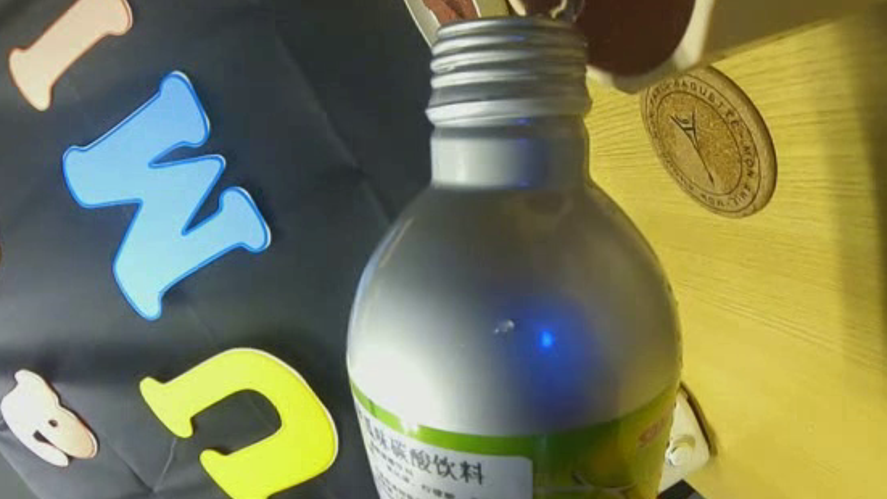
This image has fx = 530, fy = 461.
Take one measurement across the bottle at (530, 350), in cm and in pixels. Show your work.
Actual span ≈ 5.8 cm
Edge pixels: (348, 350), (680, 350)
Span in the image = 680 - 348 = 332 px
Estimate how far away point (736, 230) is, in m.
0.272
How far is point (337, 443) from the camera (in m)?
0.769
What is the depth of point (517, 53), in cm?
7.7
